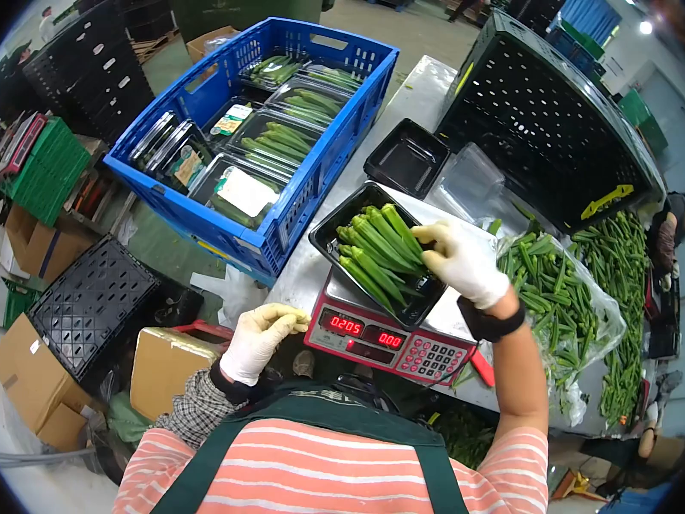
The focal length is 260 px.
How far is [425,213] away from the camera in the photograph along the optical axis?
0.45 meters

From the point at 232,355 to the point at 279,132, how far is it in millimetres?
438

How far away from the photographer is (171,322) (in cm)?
102.3

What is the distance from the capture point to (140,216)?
4.116 feet

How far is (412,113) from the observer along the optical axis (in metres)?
0.67

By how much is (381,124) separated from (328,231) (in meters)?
0.41

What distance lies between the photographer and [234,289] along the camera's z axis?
1234 mm

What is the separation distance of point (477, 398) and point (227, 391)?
516 mm

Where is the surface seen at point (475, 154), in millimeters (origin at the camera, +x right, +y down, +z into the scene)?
(360, -279, 608)

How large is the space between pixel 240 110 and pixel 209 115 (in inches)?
3.35

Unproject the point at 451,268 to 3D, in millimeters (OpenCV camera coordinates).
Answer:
(125, 13, 285)

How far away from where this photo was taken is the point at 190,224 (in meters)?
0.49

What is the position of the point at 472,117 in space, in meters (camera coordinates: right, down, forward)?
(0.438, -0.469, 0.714)

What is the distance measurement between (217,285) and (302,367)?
0.59 meters

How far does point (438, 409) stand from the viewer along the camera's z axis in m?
1.17

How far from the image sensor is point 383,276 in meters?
0.36

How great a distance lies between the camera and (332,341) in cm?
43.0

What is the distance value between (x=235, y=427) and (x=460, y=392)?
1.567 ft
